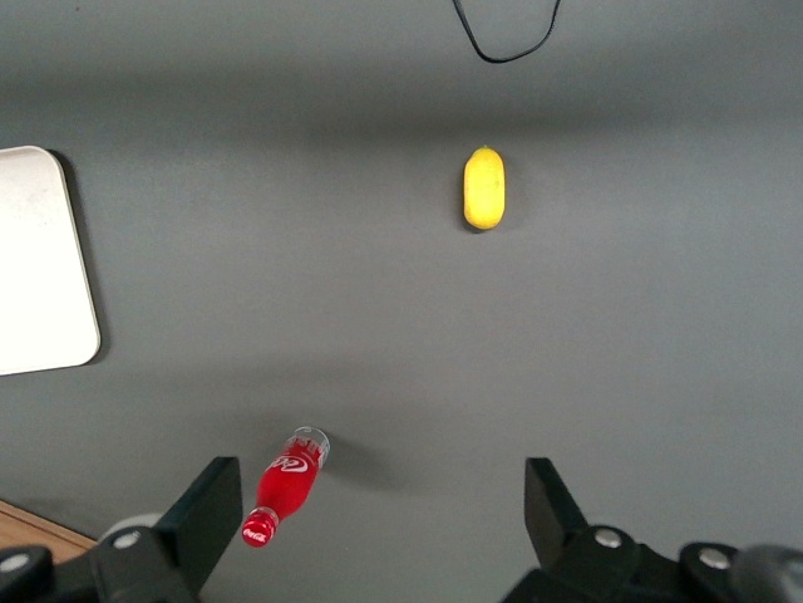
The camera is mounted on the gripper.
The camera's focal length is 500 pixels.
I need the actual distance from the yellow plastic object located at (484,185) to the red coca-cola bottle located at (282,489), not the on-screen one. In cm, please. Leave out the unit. 36.1
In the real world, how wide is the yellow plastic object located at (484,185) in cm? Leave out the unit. 4.1
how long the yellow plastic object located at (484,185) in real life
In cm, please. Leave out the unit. 8.5
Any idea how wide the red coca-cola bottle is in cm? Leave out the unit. 4.8
